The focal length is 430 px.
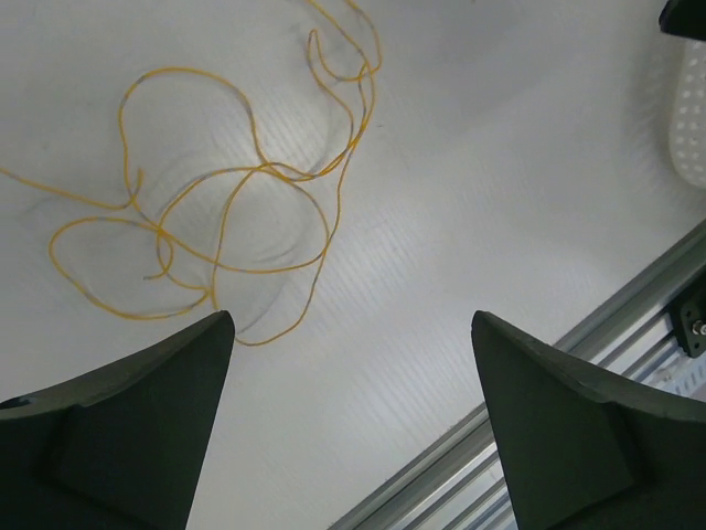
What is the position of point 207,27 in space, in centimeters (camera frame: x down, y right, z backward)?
(-12.4, -7.5, -21.7)

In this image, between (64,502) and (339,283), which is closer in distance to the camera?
(64,502)

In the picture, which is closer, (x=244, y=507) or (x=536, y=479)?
(x=536, y=479)

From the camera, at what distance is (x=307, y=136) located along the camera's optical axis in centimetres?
24.7

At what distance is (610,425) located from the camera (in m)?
0.068

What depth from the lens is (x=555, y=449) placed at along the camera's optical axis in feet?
0.288

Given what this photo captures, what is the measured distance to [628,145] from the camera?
1.096 ft

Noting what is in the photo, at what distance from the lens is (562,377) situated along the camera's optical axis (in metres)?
0.088

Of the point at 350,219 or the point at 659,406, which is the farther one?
the point at 350,219

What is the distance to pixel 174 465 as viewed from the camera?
0.103 m

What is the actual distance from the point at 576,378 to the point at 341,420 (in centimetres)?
23.2

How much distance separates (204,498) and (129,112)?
234 mm

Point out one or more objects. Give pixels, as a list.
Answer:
- yellow cable (265, 167)

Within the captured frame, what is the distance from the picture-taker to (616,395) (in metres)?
0.077

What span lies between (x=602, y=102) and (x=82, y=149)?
34.0cm

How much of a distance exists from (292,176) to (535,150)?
17.5cm

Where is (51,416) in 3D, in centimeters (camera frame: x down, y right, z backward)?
(2.1, -4.5, -6.2)

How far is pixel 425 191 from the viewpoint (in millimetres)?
281
